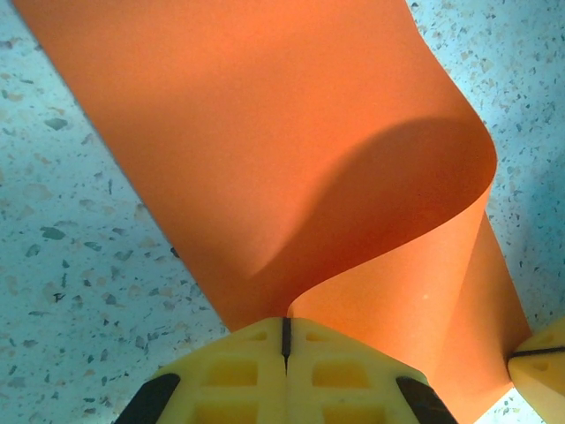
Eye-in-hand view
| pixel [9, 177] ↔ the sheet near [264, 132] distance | 63 millimetres |
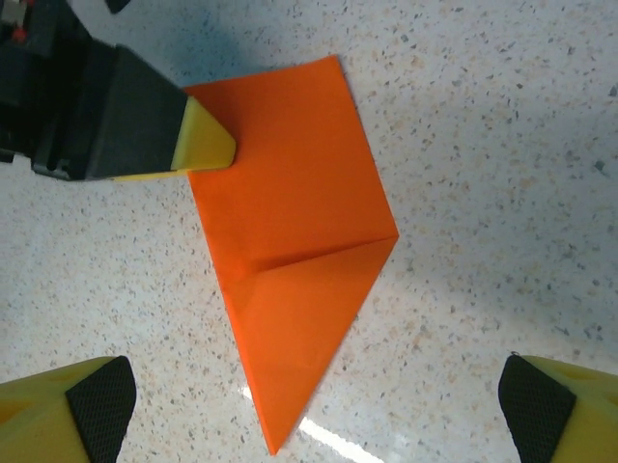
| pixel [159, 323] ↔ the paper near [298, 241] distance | 121 millimetres |
